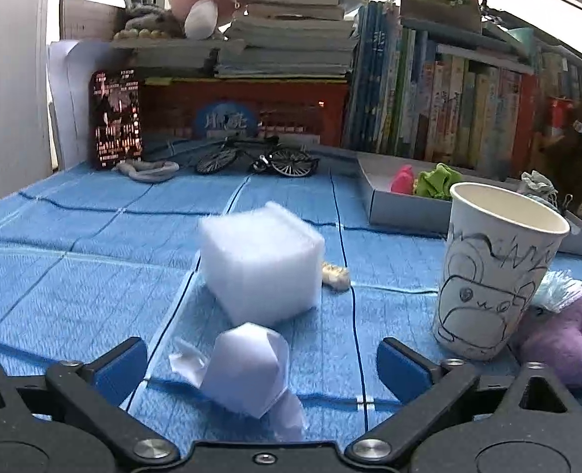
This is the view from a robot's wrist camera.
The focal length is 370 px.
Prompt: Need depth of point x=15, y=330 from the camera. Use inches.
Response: That's 6.9in.

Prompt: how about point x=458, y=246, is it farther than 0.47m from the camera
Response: Nope.

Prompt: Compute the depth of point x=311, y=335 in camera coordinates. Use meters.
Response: Roughly 0.210m.

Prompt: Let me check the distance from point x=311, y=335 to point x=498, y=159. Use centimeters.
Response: Estimated: 61.4cm.

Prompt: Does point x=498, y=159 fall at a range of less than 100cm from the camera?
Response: Yep.

